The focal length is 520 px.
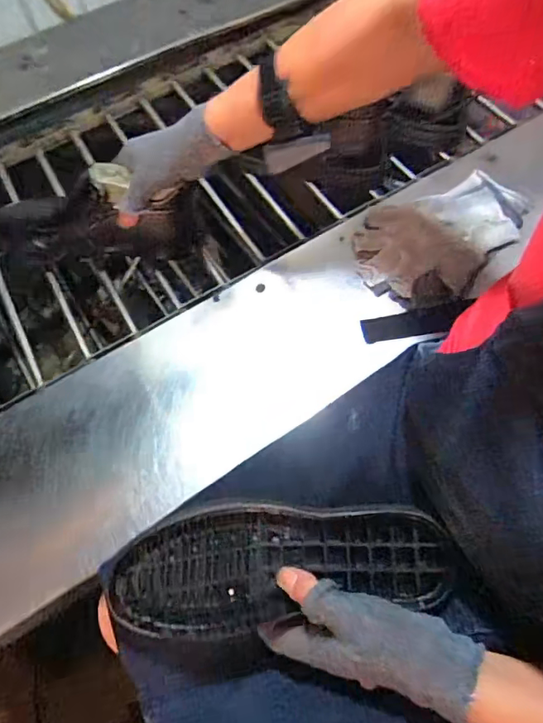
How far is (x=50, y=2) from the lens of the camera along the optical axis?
93.6 cm

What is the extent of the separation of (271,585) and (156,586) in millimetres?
101

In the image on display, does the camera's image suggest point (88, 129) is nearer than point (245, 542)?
No

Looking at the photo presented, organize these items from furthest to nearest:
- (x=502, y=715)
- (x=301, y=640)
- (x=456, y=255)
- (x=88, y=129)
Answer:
(x=88, y=129) > (x=456, y=255) > (x=301, y=640) > (x=502, y=715)

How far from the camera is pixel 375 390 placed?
0.517 meters

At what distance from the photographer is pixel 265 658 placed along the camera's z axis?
0.462 meters

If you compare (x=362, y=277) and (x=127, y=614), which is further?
(x=362, y=277)

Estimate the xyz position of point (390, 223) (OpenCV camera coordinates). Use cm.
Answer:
(14.8, -17.2, 65.4)

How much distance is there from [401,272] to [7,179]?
2.081 ft

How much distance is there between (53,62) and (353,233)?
63.1cm

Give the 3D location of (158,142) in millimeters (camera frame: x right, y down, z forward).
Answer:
(-129, -251, 600)

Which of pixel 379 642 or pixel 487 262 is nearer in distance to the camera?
pixel 379 642

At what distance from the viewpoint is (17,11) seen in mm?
918

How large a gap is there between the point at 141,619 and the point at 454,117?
0.736 m

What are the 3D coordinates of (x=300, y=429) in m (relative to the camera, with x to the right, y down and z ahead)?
(0.030, 0.069, 0.528)

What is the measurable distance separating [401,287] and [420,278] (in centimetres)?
2.5

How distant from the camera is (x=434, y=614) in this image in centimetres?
42.5

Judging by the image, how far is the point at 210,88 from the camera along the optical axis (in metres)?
0.918

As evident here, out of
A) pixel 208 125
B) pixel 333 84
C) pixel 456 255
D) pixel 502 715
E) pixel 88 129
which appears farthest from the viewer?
pixel 88 129

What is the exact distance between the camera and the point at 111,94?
2.852 feet

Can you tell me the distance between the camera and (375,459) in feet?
1.531

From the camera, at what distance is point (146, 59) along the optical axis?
0.866m

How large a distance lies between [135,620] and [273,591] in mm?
119
